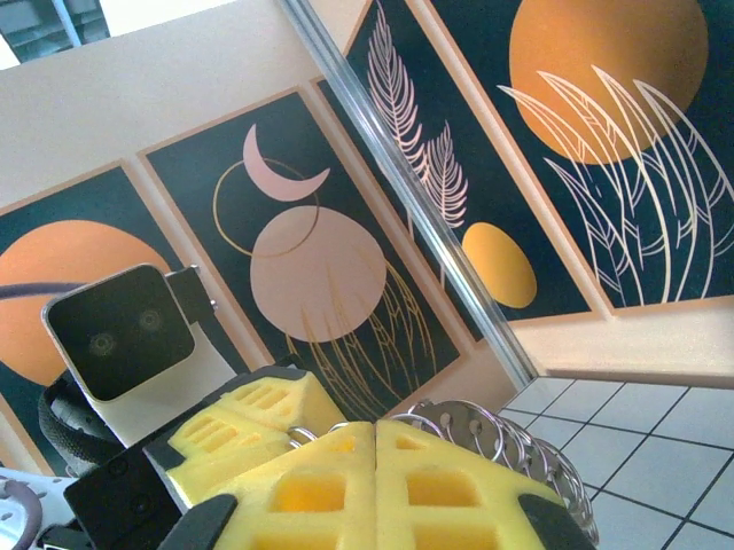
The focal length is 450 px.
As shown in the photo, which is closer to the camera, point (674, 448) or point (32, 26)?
point (674, 448)

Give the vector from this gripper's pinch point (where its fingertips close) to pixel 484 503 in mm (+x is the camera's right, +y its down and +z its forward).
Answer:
(14, -3, -30)

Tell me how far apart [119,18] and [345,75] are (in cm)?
192.7

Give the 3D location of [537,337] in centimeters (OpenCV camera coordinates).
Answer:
(32.0, 10.8, 84.8)

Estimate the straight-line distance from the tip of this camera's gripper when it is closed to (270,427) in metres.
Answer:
0.042

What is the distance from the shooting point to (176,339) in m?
0.183

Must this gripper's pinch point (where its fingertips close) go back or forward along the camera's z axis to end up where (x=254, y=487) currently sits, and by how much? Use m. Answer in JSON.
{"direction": "back", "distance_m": 0.027}

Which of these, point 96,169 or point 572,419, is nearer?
point 572,419

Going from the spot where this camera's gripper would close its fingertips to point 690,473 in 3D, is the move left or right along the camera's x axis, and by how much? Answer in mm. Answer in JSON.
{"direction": "right", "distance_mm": 336}

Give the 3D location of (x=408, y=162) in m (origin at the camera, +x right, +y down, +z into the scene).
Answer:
(0.083, -0.230, 0.887)

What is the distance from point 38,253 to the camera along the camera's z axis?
0.686 metres

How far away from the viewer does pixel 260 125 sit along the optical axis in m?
0.838

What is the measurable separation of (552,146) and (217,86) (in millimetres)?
590

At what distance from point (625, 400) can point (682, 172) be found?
331mm

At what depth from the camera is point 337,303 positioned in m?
0.836

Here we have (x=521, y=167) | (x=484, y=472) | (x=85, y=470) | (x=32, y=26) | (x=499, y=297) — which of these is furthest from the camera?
(x=32, y=26)

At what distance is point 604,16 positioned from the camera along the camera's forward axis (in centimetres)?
47.1

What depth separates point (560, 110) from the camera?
56.8 centimetres

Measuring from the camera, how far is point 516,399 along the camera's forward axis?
33.00 inches

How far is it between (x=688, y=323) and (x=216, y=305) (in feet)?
2.269

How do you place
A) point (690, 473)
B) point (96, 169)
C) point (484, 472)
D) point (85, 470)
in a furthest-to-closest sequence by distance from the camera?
point (96, 169), point (690, 473), point (85, 470), point (484, 472)

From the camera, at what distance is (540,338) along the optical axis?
2.768 ft

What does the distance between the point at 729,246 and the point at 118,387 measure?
1.926 feet

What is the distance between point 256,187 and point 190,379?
0.676 meters

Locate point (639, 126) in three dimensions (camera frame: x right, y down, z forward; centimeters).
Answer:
(30.4, -17.1, 50.0)

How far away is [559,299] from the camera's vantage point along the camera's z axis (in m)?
0.750
